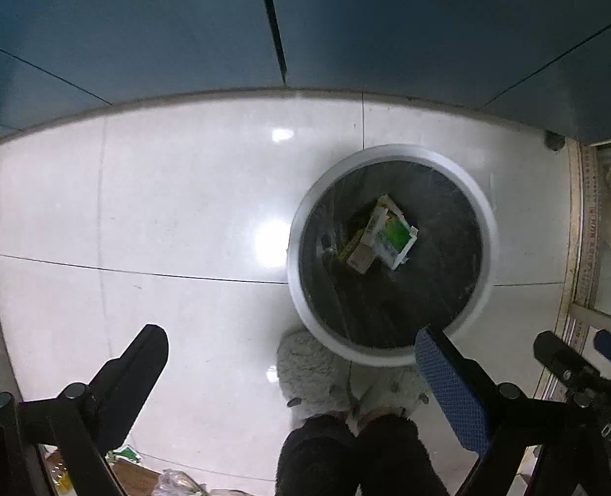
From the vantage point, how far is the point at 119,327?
55.6cm

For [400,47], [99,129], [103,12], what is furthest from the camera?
[99,129]

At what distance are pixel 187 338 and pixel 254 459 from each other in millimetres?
360

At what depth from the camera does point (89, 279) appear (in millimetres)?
543

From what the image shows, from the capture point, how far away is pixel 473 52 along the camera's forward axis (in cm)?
24.4

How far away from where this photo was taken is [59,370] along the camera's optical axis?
568 millimetres

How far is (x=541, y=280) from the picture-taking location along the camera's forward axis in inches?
23.10

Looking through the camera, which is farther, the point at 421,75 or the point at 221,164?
the point at 221,164

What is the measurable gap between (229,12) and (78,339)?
74.7 cm

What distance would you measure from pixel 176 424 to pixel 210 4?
786mm

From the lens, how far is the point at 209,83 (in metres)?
0.39

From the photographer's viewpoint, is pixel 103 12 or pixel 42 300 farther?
pixel 42 300

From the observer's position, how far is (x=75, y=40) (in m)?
0.19

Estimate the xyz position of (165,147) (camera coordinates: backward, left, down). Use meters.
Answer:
(-0.515, 0.268, -0.194)

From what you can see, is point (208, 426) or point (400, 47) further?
point (208, 426)

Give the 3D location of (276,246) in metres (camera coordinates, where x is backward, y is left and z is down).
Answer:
(-0.541, 0.052, -0.002)

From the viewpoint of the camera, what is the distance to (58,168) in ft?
1.68

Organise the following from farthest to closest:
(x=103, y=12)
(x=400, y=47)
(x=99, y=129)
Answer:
(x=99, y=129) > (x=400, y=47) > (x=103, y=12)

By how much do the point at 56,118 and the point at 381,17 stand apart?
2.244 feet

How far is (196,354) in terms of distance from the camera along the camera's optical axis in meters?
0.56

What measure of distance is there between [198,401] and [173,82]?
629 millimetres

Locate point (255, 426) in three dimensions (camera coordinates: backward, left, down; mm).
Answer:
(-585, 106, 401)

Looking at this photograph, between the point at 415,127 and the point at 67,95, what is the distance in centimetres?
64.1
